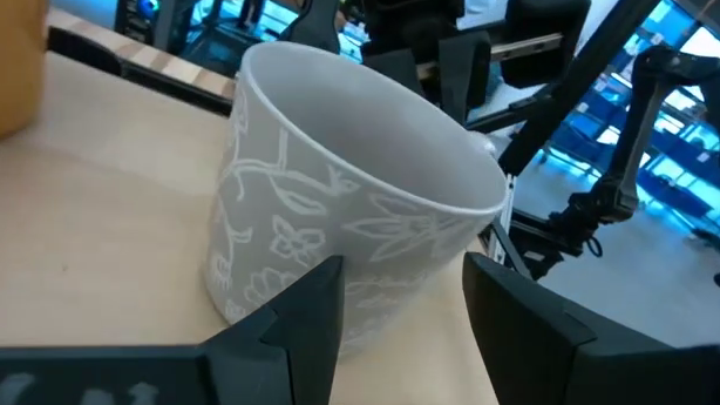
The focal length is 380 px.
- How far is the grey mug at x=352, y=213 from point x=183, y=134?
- The estimated distance from point x=183, y=134 to the grey mug at x=352, y=213 is 169 mm.
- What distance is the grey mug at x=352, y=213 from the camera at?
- Judging by eye, the grey mug at x=352, y=213 is 102 mm from the camera.
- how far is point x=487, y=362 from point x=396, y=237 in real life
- Measured in 3D, the distance from point x=396, y=237 to point x=487, y=362 is 39 mm.
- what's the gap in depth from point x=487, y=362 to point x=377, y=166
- In this image, point x=377, y=166 is behind point x=487, y=362 by roughly 101 mm.
